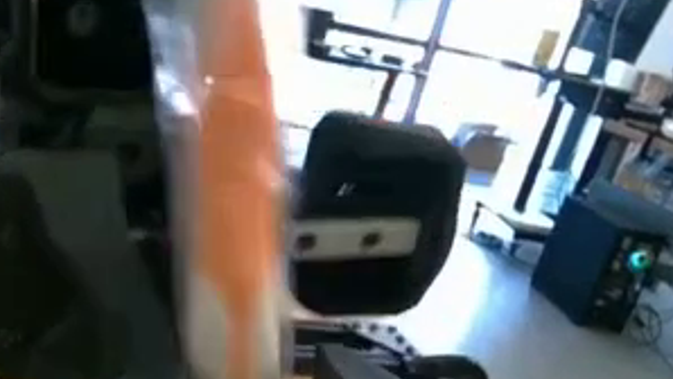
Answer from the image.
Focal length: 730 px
Between the point at (662, 348) and the point at (511, 21), the greater distance from the camera belongs to the point at (511, 21).
